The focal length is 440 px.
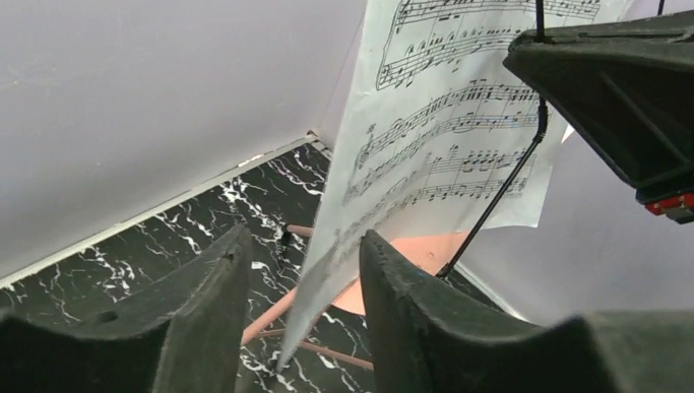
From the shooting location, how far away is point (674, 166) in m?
0.19

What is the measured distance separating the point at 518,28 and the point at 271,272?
0.60 meters

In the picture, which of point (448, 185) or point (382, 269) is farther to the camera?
point (448, 185)

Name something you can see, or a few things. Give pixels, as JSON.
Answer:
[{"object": "pink desk", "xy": [431, 250]}]

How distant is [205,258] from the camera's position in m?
0.11

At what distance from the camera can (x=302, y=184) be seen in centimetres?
89.3

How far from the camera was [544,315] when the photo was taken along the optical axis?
87.7 centimetres

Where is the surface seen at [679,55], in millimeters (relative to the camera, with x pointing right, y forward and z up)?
(117, 163, 50)

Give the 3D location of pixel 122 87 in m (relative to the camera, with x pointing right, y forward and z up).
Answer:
(-0.288, 0.535, 0.139)

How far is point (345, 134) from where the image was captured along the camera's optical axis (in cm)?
13.4

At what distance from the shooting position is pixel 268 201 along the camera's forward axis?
828 millimetres

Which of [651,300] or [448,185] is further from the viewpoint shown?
[651,300]

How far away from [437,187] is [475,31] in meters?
0.08

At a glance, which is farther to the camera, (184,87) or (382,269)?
(184,87)

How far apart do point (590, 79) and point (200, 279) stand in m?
0.17

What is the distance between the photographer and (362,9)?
0.86m

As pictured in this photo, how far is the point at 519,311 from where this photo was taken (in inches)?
35.02

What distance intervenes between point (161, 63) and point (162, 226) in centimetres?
27.6
